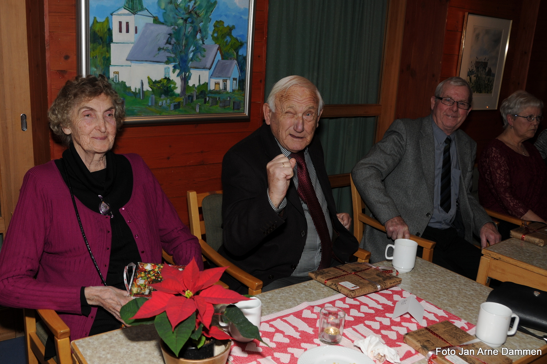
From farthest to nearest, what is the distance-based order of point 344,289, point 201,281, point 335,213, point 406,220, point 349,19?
1. point 349,19
2. point 406,220
3. point 335,213
4. point 344,289
5. point 201,281

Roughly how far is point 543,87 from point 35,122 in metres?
4.81

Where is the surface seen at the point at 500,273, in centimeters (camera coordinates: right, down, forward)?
(100, 40, 193)

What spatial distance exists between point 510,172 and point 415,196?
85cm

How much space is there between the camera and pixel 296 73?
2.99m

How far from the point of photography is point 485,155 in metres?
3.03

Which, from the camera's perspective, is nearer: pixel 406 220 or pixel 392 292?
pixel 392 292

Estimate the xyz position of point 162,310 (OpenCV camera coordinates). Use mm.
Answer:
(-225, 260, 893)

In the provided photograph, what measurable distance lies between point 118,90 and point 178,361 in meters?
1.70

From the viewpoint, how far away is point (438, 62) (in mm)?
3566

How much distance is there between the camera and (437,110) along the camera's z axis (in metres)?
2.77

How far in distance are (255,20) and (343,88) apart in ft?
3.05

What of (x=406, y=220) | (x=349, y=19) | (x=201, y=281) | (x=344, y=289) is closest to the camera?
(x=201, y=281)

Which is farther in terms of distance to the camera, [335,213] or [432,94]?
[432,94]

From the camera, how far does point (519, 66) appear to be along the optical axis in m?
4.32

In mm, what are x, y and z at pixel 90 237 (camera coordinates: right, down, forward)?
(-691, 207, 1664)

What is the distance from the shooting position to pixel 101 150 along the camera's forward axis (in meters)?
1.76

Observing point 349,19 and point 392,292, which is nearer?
point 392,292

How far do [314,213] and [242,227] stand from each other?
416 millimetres

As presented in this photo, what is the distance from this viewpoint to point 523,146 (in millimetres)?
3175

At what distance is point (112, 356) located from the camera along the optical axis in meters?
1.10

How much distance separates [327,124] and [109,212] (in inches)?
76.9

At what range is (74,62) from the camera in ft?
7.01
